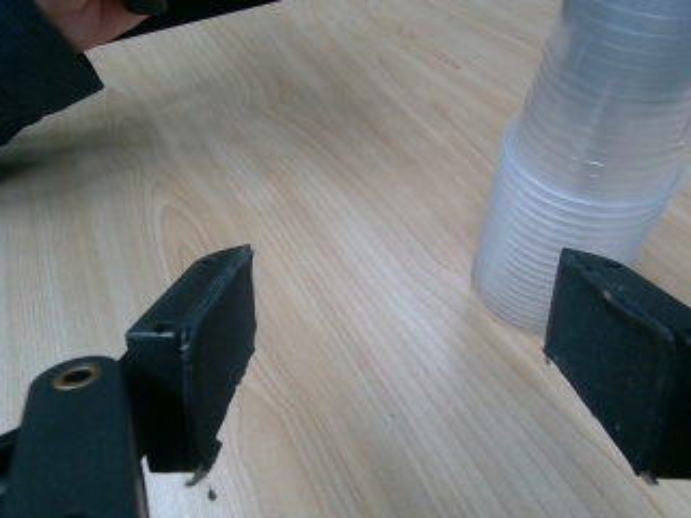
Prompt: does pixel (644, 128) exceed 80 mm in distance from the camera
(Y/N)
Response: Y.

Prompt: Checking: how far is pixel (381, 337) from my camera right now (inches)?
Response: About 10 in.

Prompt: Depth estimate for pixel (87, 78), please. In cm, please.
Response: About 30 cm.

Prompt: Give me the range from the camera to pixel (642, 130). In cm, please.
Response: About 15 cm.

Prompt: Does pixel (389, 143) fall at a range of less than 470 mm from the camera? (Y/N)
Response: Y.

